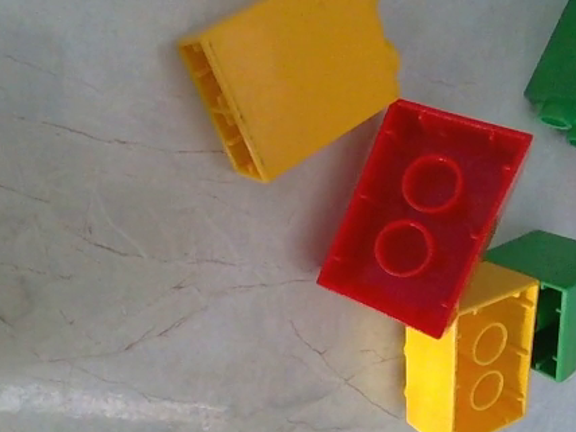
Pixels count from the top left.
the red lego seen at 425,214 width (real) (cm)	3.2
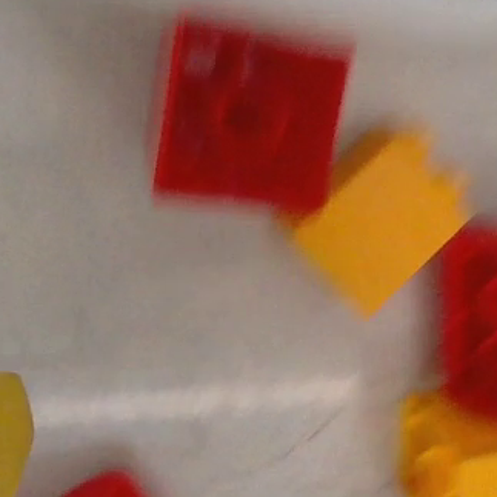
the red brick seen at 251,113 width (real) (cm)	3.2
